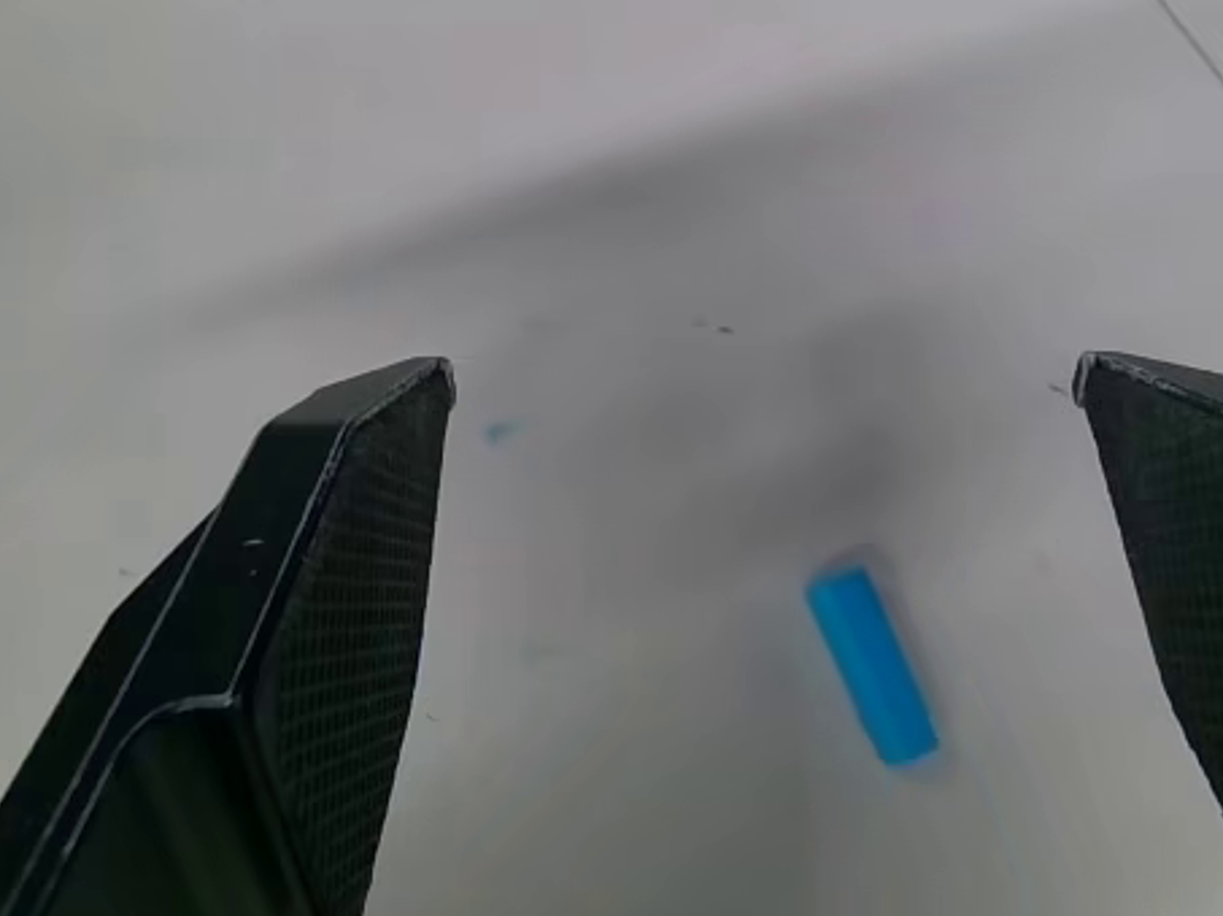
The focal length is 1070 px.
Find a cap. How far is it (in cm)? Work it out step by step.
Location: (870, 666)
Endpoints: (832, 574), (915, 759)
Apparent size = √((915 − 832)² + (759 − 574)²) = 203 px
Actual size ≈ 3.0 cm
Depth = focal length × actual size / apparent size = 1070 × 3.0 / 203 = 15.8 cm
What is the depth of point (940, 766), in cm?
15.7
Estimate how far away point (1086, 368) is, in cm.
10.1
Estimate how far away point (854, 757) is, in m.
0.157
